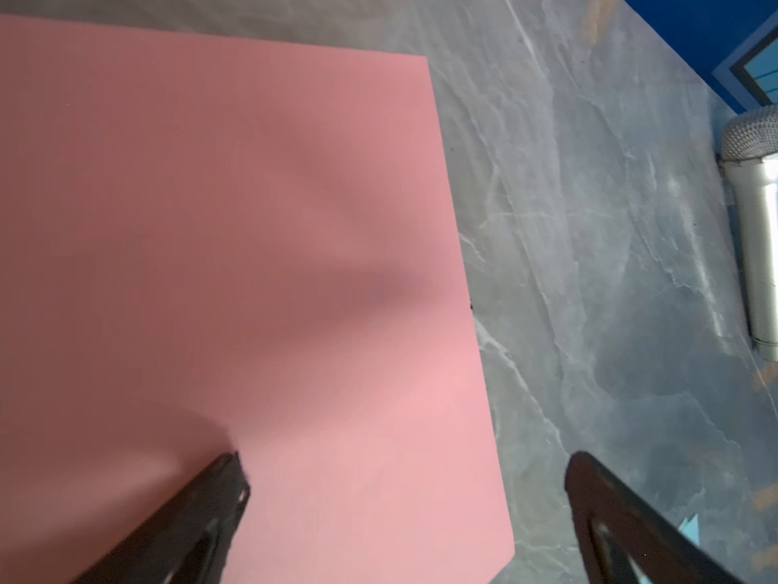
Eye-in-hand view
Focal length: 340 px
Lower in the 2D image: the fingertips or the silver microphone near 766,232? In the 2D image, the fingertips appear lower than the silver microphone near 766,232.
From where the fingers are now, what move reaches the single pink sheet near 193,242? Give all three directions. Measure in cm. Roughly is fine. The move is 6 centimetres left, 5 centimetres up and 3 centimetres forward.
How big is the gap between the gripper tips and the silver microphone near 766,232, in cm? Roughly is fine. That's about 40 centimetres.
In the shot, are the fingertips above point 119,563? Yes.
